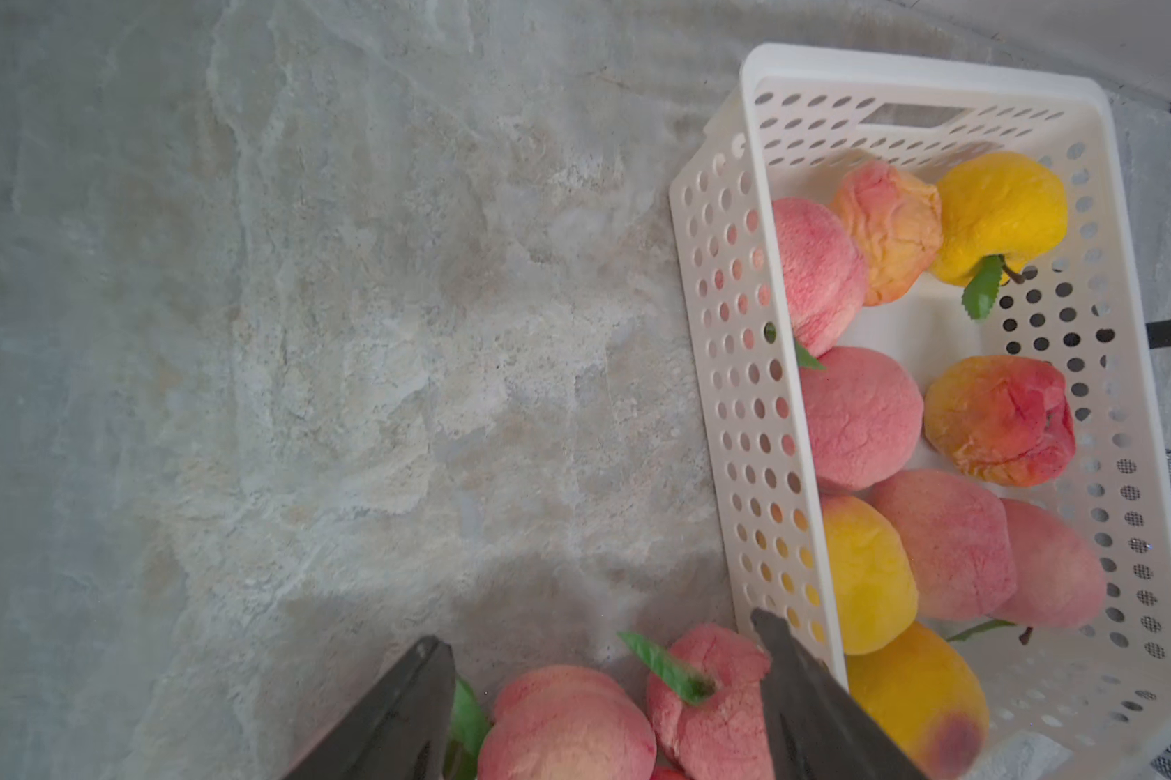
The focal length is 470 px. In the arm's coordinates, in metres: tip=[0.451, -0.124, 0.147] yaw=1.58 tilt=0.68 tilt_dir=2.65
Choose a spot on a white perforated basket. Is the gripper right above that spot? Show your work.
White perforated basket: at (1100, 686)
Going straight down, the gripper lands at: (511, 530)
Offset right in the picture ~ 0.337 m
Offset up in the picture ~ -0.096 m
Picture right, in the arm's axes = (cos(yaw), sin(yaw)) = (cos(1.58), sin(1.58)) = (-0.009, 1.000)
Picture up, in the arm's axes = (-sin(yaw), cos(yaw)) = (-1.000, -0.009)
Move = offset right * picture right + offset up * picture up = 0.337 * (-0.009, 1.000) + (-0.096) * (-1.000, -0.009) = (0.093, 0.338) m
Goal = tip + move = (0.451, -0.124) + (0.093, 0.338) = (0.544, 0.214) m
Length of the move = sqrt(0.093**2 + 0.338**2) = 0.351 m
Lined up (within 0.02 m)? 0.351 >= 0.02, so no
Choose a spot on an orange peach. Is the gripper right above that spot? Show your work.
Orange peach: at (887, 207)
Going straight down, the gripper lands at: (511, 530)
Offset right in the picture ~ 0.177 m
Offset up in the picture ~ 0.149 m
Picture right, in the arm's axes = (cos(yaw), sin(yaw)) = (cos(1.58), sin(1.58)) = (-0.009, 1.000)
Picture up, in the arm's axes = (-sin(yaw), cos(yaw)) = (-1.000, -0.009)
Move = offset right * picture right + offset up * picture up = 0.177 * (-0.009, 1.000) + 0.149 * (-1.000, -0.009) = (-0.151, 0.176) m
Goal = tip + move = (0.451, -0.124) + (-0.151, 0.176) = (0.300, 0.052) m
Length of the move = sqrt((-0.151)**2 + 0.176**2) = 0.232 m
Lined up (within 0.02 m)? 0.232 >= 0.02, so no
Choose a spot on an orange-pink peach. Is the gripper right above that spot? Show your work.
Orange-pink peach: at (1059, 573)
Going straight down, the gripper lands at: (511, 530)
Offset right in the picture ~ 0.289 m
Offset up in the picture ~ -0.030 m
Picture right, in the arm's axes = (cos(yaw), sin(yaw)) = (cos(1.58), sin(1.58)) = (-0.009, 1.000)
Picture up, in the arm's axes = (-sin(yaw), cos(yaw)) = (-1.000, -0.009)
Move = offset right * picture right + offset up * picture up = 0.289 * (-0.009, 1.000) + (-0.030) * (-1.000, -0.009) = (0.027, 0.289) m
Goal = tip + move = (0.451, -0.124) + (0.027, 0.289) = (0.478, 0.165) m
Length of the move = sqrt(0.027**2 + 0.289**2) = 0.290 m
Lined up (within 0.02 m)? 0.290 >= 0.02, so no
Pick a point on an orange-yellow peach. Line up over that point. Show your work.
Orange-yellow peach: at (999, 425)
Going straight down, the gripper lands at: (511, 530)
Offset right in the picture ~ 0.255 m
Offset up in the picture ~ 0.046 m
Picture right, in the arm's axes = (cos(yaw), sin(yaw)) = (cos(1.58), sin(1.58)) = (-0.009, 1.000)
Picture up, in the arm's axes = (-sin(yaw), cos(yaw)) = (-1.000, -0.009)
Move = offset right * picture right + offset up * picture up = 0.255 * (-0.009, 1.000) + 0.046 * (-1.000, -0.009) = (-0.048, 0.255) m
Goal = tip + move = (0.451, -0.124) + (-0.048, 0.255) = (0.403, 0.131) m
Length of the move = sqrt((-0.048)**2 + 0.255**2) = 0.259 m
Lined up before the move (within 0.02 m)? 0.259 >= 0.02, so no
